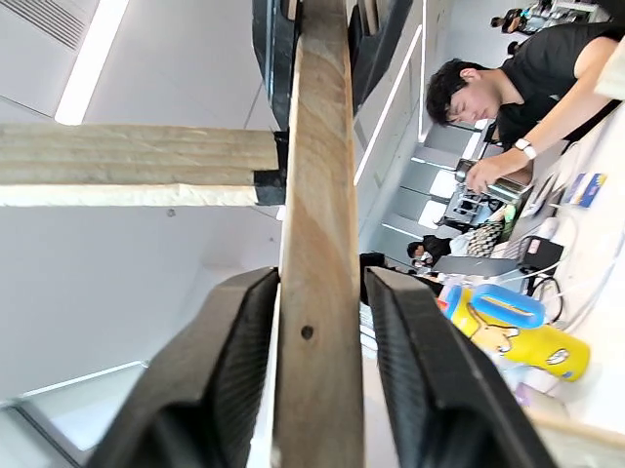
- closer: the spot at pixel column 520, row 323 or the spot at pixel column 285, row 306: the spot at pixel column 285, row 306
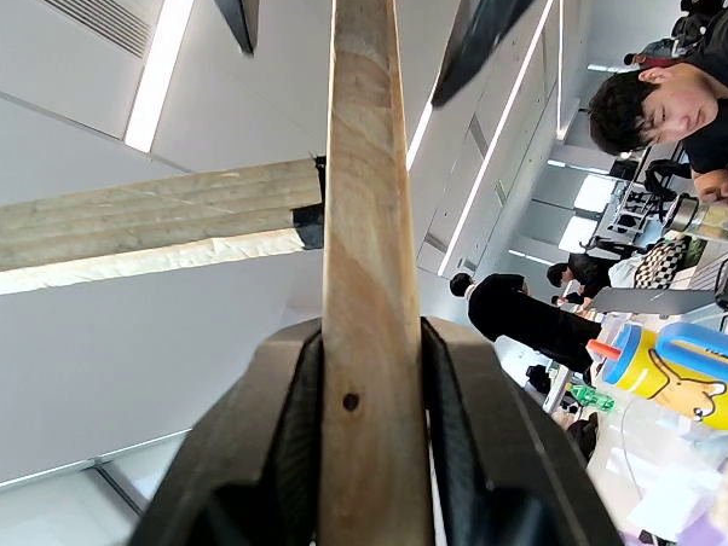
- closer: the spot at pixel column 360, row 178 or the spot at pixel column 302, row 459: the spot at pixel column 302, row 459
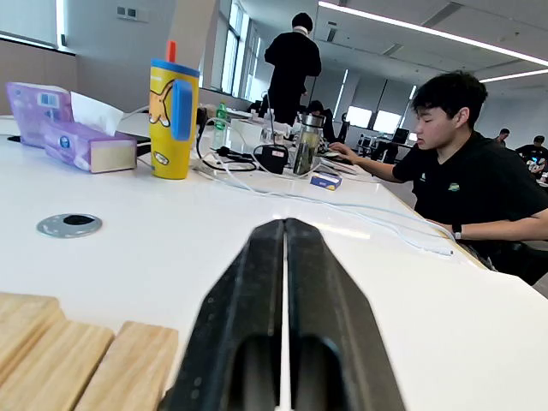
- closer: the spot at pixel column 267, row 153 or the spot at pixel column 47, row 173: the spot at pixel column 47, row 173
